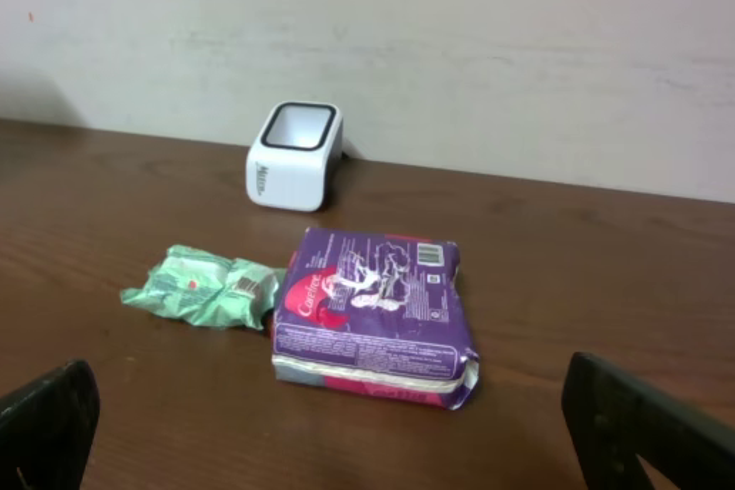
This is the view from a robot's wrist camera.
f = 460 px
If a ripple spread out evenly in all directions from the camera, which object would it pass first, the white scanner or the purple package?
the purple package
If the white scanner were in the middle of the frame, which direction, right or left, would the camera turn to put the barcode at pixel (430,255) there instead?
right
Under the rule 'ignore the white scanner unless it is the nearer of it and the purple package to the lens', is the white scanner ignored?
yes
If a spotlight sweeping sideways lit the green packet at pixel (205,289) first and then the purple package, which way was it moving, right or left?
right
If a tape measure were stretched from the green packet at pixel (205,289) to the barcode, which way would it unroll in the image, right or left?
right
